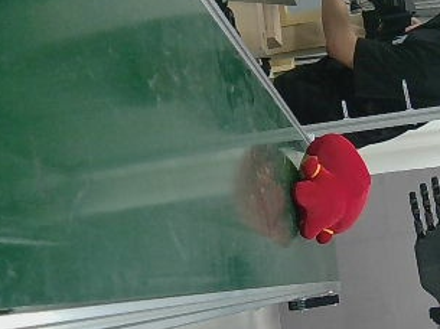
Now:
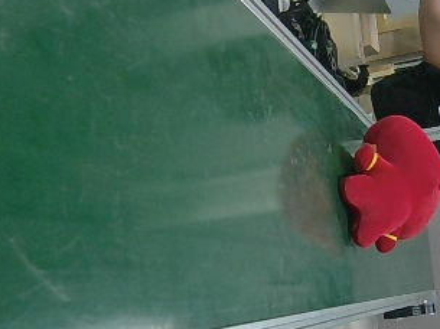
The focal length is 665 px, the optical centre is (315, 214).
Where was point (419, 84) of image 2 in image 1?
[321, 79]
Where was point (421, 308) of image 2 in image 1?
[326, 298]
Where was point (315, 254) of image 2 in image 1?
[237, 232]
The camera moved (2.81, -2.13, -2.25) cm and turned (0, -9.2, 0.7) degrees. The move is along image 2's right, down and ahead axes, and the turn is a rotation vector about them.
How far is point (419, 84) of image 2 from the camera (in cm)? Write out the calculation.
Match in image 1: (321, 79)
Lens distortion: small
Without the rotation = (321, 79) rotated by (0, 9.2, -0.7) degrees = (427, 76)
Parallax in x = 427 - 419 = 8 px, too small to triangulate
Depth by eye ≈ 203.8 cm
